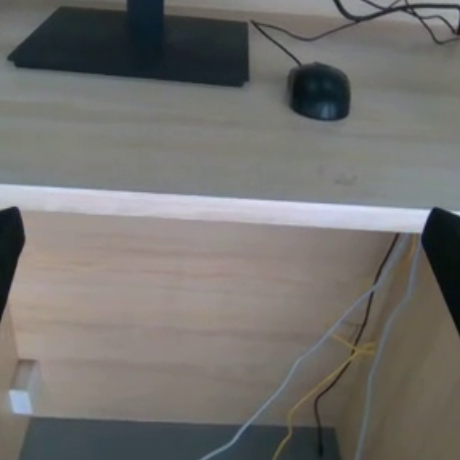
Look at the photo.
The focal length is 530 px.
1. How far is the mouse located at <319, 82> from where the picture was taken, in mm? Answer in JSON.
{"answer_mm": 446}
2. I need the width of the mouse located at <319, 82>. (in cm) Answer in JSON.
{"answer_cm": 5.1}
